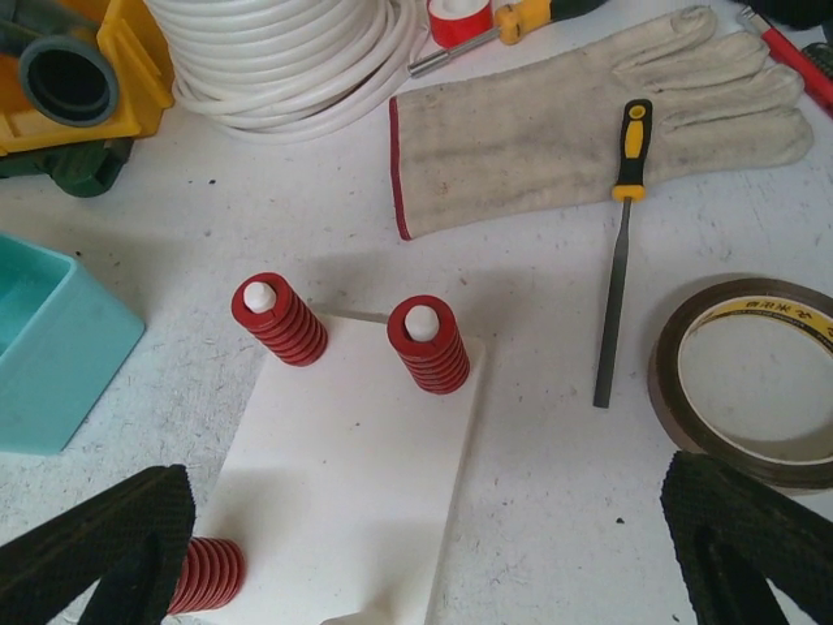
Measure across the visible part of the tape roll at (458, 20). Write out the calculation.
Actual size ≈ 4.8 cm
Edge pixels: (430, 24), (492, 24)
Size in the image = 492 - 430 = 62 px
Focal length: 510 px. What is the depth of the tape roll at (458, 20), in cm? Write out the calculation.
Distance = focal length × actual size / size in the image = 510 × 4.8 / 62 = 39.5 cm
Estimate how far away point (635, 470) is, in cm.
23.5
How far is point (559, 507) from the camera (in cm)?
23.4
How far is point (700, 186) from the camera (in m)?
0.297
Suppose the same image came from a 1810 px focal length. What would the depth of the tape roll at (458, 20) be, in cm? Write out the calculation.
Distance = focal length × actual size / size in the image = 1810 × 4.8 / 62 = 140.1 cm
